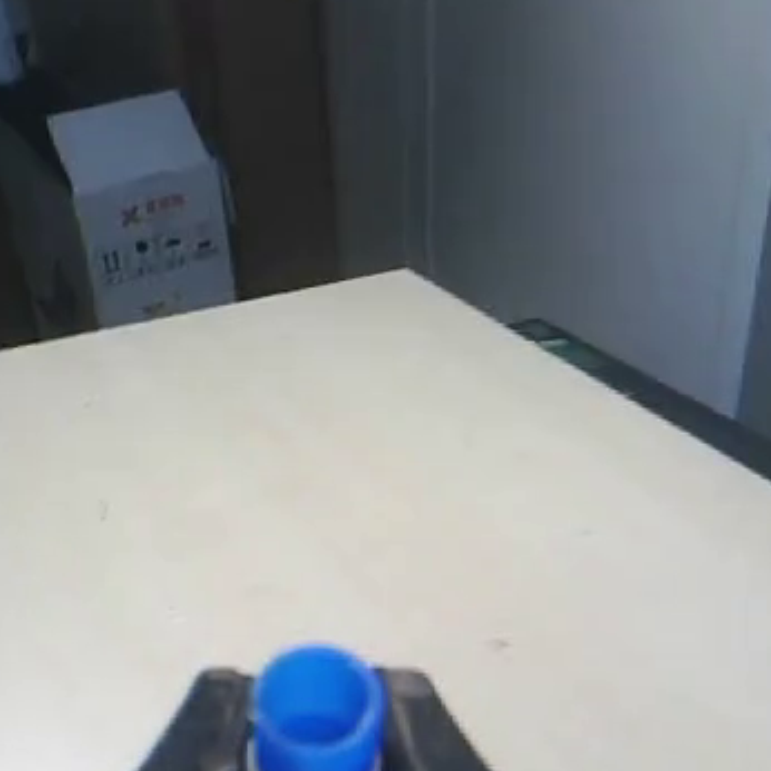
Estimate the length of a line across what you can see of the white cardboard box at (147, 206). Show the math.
Real size: about 21.8 cm
Edges: (77, 224), (226, 188)
Size in pixels = sqrt((226 - 77)^2 + (224 - 188)^2) = 153 px
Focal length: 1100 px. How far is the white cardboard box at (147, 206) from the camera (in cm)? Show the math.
Distance = focal length * real size / size in pixels = 1100 * 21.8 / 153 = 156.7 cm
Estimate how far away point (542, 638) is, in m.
0.464
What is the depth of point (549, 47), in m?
1.178
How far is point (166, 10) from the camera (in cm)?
151.2
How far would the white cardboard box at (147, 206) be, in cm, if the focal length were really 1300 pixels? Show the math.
Distance = focal length * real size / size in pixels = 1300 * 21.8 / 153 = 185.2 cm
